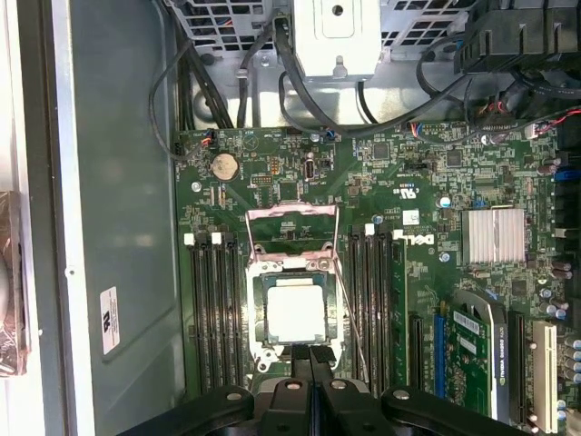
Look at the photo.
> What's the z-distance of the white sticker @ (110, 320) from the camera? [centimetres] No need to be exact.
18 centimetres or so.
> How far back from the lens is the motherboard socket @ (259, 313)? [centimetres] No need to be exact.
About 29 centimetres from the camera.
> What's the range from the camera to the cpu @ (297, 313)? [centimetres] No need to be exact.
It's about 28 centimetres away.
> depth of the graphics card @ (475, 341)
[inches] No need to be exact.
9 inches.
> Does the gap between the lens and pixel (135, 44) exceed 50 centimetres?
no
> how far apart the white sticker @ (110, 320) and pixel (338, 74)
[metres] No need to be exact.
About 0.18 metres, straight-line.
